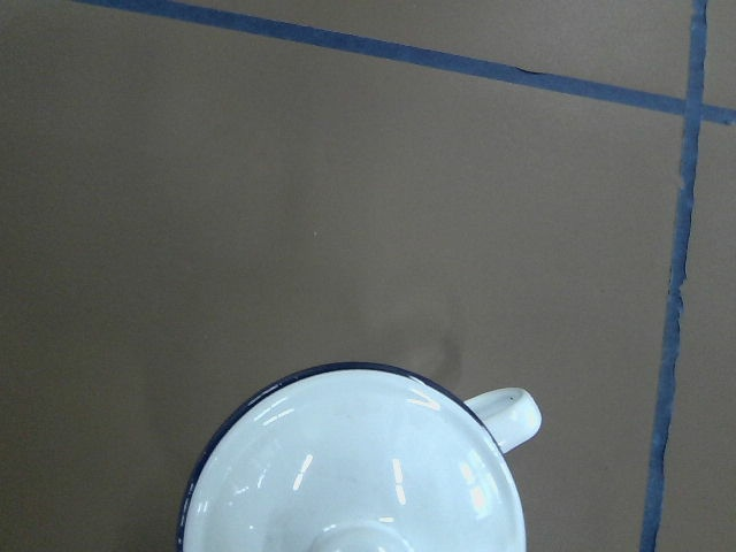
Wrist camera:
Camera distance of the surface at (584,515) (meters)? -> Around 0.290 m.
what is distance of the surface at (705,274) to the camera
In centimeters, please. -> 30.9 cm from the camera.
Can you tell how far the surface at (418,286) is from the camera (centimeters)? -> Close to 29.2 cm.
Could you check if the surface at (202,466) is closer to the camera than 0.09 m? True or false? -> False
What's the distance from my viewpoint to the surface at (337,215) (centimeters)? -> The camera is 29.2 cm from the surface at (337,215).
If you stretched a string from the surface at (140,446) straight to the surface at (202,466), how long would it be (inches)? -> About 4.0 in apart.
